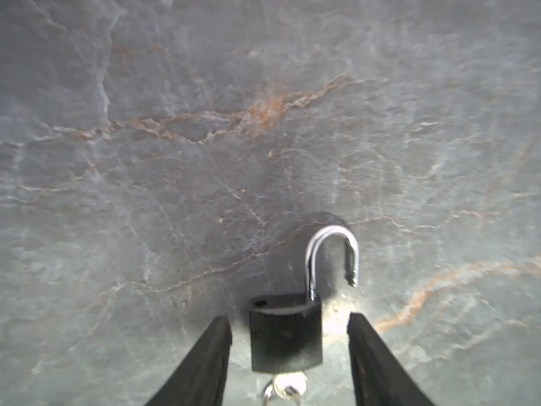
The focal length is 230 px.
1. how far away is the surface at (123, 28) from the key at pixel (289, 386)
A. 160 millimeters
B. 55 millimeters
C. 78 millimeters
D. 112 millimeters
A
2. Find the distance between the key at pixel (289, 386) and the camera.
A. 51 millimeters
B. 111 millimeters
B
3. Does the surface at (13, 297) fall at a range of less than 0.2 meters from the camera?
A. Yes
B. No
A
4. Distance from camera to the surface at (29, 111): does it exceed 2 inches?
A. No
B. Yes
B
